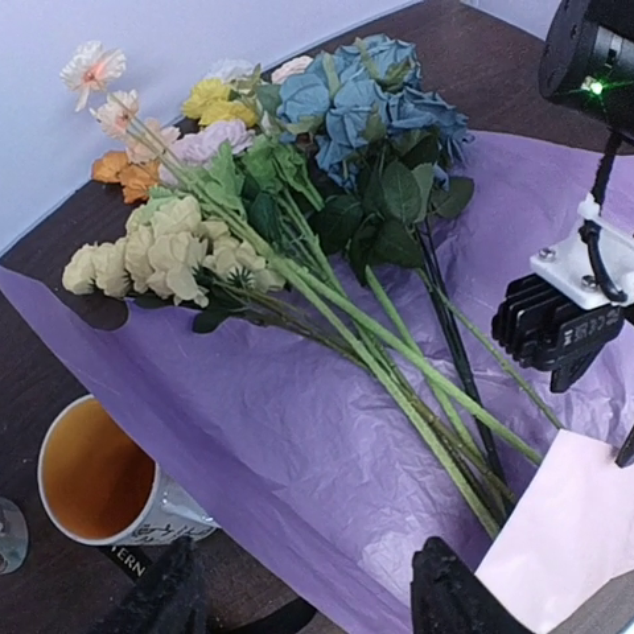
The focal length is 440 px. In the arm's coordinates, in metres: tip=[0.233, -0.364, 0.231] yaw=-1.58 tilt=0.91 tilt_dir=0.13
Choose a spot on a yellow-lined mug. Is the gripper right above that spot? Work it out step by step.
Yellow-lined mug: pixel (105, 492)
Going straight down, the gripper lands at: (360, 548)
Offset right in the image ≈ -0.171 m
Offset up in the image ≈ 0.029 m
Image right, in the arm's axes = (cos(yaw), sin(yaw)) = (cos(-1.58), sin(-1.58)) = (-0.009, -1.000)
Image up, in the arm's axes = (-sin(yaw), cos(yaw)) = (1.000, -0.009)
Move = offset right × image right + offset up × image up = -0.171 × (-0.009, -1.000) + 0.029 × (1.000, -0.009) = (0.031, 0.171) m
Goal = tip + move = (0.233, -0.364) + (0.031, 0.171) = (0.264, -0.193) m
Length of the move = √(0.031² + 0.171²) = 0.174 m
Lined up (within 0.02 m)? 0.174 ≥ 0.02, so no
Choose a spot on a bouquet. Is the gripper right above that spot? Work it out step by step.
Bouquet: pixel (263, 245)
Going straight down, the gripper lands at: (360, 548)
Offset right in the image ≈ -0.064 m
Offset up in the image ≈ 0.221 m
Image right, in the arm's axes = (cos(yaw), sin(yaw)) = (cos(-1.58), sin(-1.58)) = (-0.009, -1.000)
Image up, in the arm's axes = (-sin(yaw), cos(yaw)) = (1.000, -0.009)
Move = offset right × image right + offset up × image up = -0.064 × (-0.009, -1.000) + 0.221 × (1.000, -0.009) = (0.222, 0.062) m
Goal = tip + move = (0.233, -0.364) + (0.222, 0.062) = (0.455, -0.302) m
Length of the move = √(0.222² + 0.062²) = 0.230 m
Lined up (within 0.02 m)? 0.230 ≥ 0.02, so no
